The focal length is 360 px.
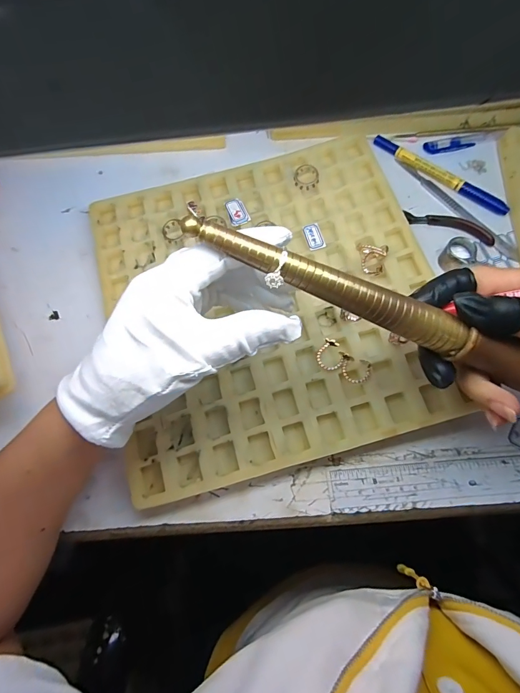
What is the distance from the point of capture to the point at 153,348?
0.589 feet

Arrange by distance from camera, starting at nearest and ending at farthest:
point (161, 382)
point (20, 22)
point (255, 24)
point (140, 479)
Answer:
point (161, 382)
point (140, 479)
point (20, 22)
point (255, 24)

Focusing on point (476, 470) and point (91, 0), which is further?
point (91, 0)

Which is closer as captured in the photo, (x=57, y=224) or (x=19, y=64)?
(x=57, y=224)

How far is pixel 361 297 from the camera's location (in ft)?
0.615

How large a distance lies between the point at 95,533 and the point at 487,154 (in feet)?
1.576

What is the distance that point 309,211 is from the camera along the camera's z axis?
319 mm

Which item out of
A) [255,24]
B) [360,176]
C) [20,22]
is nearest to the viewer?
[360,176]

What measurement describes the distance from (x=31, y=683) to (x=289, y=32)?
0.597 m

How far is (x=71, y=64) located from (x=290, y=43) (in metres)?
0.256

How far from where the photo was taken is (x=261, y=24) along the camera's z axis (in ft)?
1.341

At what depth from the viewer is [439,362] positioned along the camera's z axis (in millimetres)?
211

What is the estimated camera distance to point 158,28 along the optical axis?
0.411 meters

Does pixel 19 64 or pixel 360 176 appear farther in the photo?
pixel 19 64

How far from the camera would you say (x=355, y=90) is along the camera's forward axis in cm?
40.1

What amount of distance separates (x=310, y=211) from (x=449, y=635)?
317mm

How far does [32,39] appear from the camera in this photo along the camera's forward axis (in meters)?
0.373

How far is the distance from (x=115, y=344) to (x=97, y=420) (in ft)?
0.131

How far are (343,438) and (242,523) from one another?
9.2 centimetres

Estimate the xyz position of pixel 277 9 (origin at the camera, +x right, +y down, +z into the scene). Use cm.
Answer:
(2.0, -38.6, 39.6)

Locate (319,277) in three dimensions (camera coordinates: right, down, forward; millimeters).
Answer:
(30, -35, 182)

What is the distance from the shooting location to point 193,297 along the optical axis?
189 millimetres

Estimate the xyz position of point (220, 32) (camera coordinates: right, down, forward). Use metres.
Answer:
(-0.048, -0.377, 0.418)
